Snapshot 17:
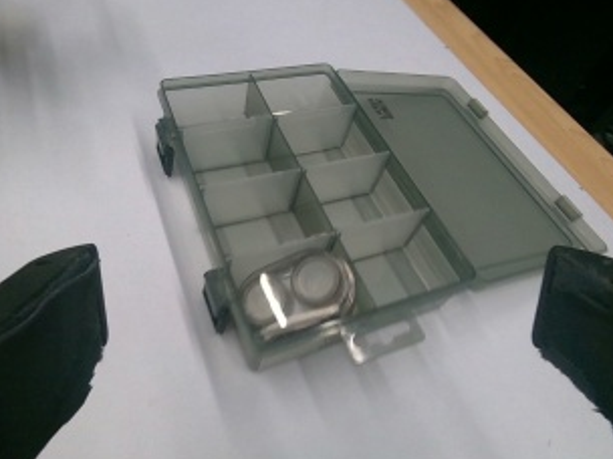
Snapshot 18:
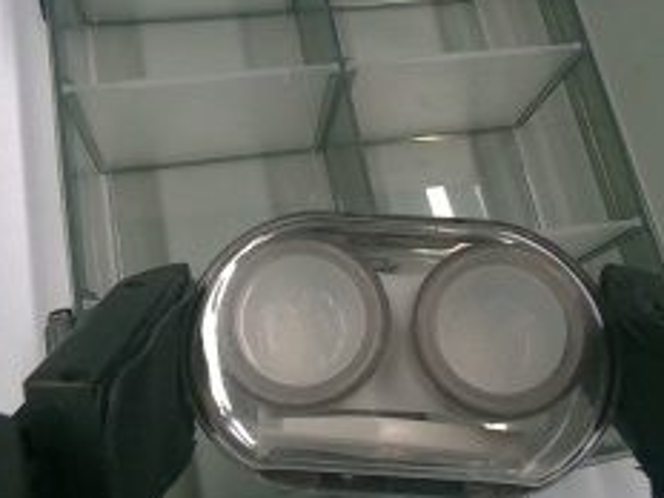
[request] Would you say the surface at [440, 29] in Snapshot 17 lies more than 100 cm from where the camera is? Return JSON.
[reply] {"estimate": false}
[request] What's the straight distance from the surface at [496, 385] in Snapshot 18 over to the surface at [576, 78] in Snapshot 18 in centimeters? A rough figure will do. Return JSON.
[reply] {"estimate_cm": 12}
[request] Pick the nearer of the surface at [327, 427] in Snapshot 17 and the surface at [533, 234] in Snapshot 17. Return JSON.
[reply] {"estimate": "surface at [327, 427] in Snapshot 17"}
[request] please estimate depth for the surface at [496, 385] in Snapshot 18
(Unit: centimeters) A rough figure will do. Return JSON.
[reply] {"estimate_cm": 7}
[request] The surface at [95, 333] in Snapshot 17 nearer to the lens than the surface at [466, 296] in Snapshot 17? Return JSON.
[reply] {"estimate": true}
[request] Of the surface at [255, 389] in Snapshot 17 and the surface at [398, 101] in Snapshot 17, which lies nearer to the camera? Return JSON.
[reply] {"estimate": "surface at [255, 389] in Snapshot 17"}
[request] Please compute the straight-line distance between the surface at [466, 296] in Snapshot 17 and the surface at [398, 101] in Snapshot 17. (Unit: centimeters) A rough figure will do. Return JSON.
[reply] {"estimate_cm": 17}
